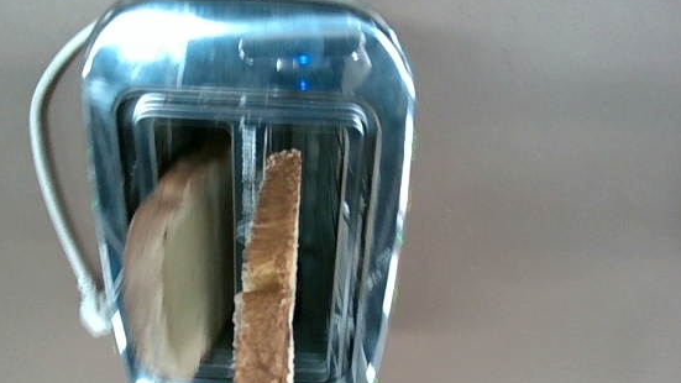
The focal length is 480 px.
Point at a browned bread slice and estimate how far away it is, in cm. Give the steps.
Pixel: (270, 302)
Endpoints: (234, 296), (294, 298)
Apparent size = √((294 − 234)² + (298 − 296)²) = 60 px
Physical size ≈ 1.7 cm
Distance = focal length × physical size ÷ apparent size = 480 × 1.7 ÷ 60 = 13.6 cm
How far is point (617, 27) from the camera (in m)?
0.354
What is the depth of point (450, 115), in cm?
38.5
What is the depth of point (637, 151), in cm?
39.3
